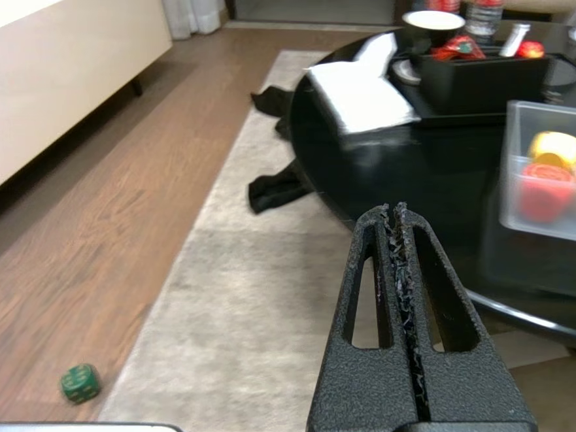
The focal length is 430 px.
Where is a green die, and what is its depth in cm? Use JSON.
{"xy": [80, 382], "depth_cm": 73.5}
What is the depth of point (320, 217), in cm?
111.6
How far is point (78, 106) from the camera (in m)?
1.269
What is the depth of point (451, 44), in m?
0.659
